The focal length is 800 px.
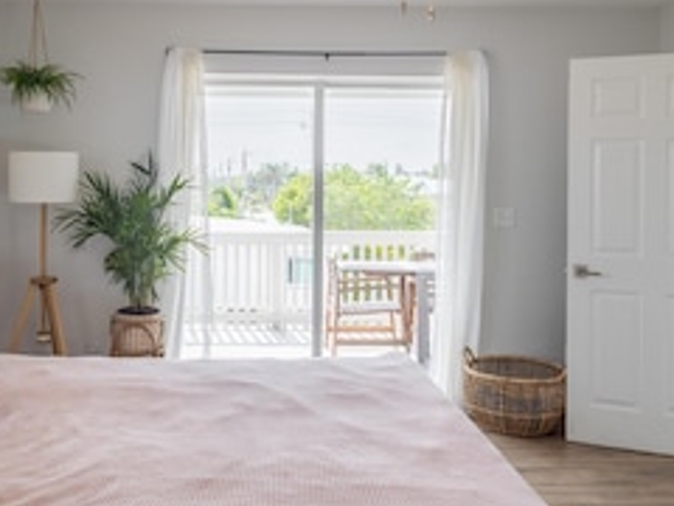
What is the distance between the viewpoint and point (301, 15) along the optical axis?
191 inches

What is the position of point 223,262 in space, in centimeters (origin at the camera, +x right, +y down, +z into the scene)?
(-80, 5, 540)

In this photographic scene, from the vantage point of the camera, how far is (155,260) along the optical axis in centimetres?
458

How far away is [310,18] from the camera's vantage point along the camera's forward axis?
4.86m

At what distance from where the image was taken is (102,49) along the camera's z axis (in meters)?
4.69

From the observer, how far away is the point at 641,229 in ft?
14.6

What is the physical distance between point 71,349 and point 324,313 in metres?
1.61

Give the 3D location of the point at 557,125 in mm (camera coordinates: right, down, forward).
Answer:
(1360, -829, 5145)

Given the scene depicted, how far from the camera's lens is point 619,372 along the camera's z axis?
454cm

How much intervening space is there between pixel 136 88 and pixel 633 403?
3333 mm

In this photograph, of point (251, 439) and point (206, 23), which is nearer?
point (251, 439)

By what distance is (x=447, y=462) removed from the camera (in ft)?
7.49

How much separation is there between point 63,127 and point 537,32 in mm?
3023

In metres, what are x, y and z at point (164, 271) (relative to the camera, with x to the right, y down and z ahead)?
(-1.04, 0.09, 4.64)

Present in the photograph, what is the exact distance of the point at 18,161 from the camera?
4.12 meters

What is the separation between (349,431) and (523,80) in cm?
326

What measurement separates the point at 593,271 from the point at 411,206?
1.23m

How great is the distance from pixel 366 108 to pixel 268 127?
0.65 meters

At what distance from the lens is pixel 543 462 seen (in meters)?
4.26
